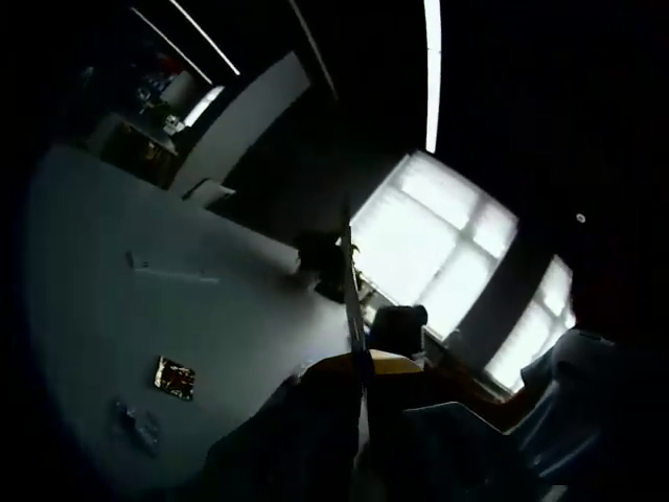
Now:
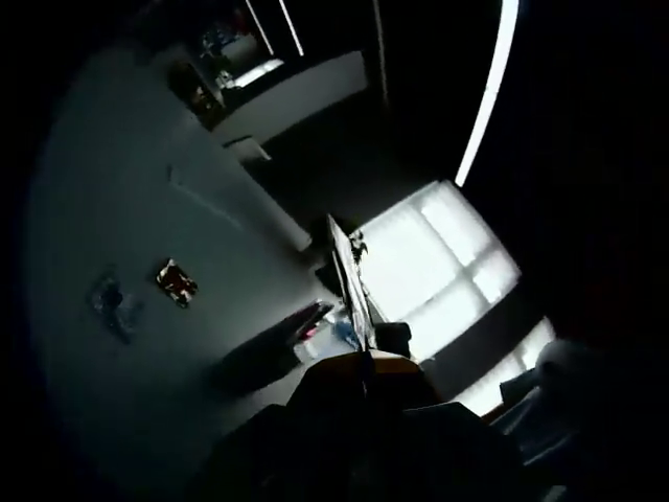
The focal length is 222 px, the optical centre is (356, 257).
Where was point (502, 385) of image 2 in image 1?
[522, 371]
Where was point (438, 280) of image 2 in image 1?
[439, 252]
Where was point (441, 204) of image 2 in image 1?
[419, 176]
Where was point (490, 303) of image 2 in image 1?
[497, 258]
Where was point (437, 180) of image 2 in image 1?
[408, 153]
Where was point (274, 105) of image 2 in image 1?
[225, 133]
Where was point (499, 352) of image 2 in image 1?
[519, 304]
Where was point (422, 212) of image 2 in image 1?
[404, 190]
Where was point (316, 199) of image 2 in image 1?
[296, 210]
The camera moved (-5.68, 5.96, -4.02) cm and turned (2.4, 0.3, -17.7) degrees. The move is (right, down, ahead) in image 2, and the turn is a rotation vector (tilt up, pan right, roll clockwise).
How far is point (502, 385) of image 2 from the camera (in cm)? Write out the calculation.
Match in image 1: (522, 371)
Lens distortion: too large to triangulate
Depth by eye ≈ 29.2 cm
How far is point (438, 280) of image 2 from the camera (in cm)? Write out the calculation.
Match in image 1: (439, 252)
Lens distortion: small
Without the rotation = (439, 252) rotated by (-2.4, -0.3, 17.7) degrees = (434, 286)
Shift in y = 286 - 280 = 6 px, too small to triangulate
Depth by eye ≈ 241.9 cm
